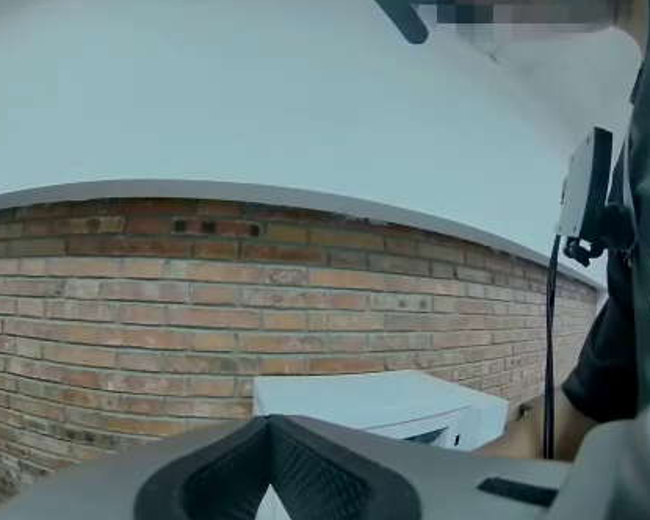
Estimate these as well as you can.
I'm trying to figure out if pixel column 72, row 169 or the brick wall near column 104, row 315 is closer to the camera. Which? pixel column 72, row 169
I'm trying to figure out if pixel column 390, row 415 or pixel column 448, row 265 is closer to the camera. Which? pixel column 390, row 415
I'm trying to figure out if pixel column 110, row 198 or pixel column 401, row 332 is closer to the camera. Which? pixel column 110, row 198
I'm trying to figure out if pixel column 102, row 318 or pixel column 238, row 436 is closer to the camera. Which? pixel column 238, row 436
